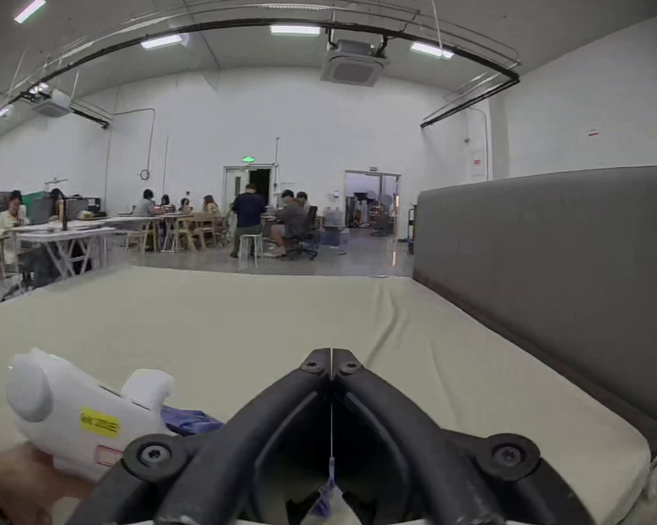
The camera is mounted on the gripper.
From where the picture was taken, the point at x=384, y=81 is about 6575 millimetres away.
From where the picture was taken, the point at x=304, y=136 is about 6725 millimetres away.
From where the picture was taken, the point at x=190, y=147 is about 6298 millimetres away.
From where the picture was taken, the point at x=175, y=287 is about 1087 millimetres away.
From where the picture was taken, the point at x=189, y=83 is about 5811 millimetres away.
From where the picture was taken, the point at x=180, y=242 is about 4700 millimetres away.
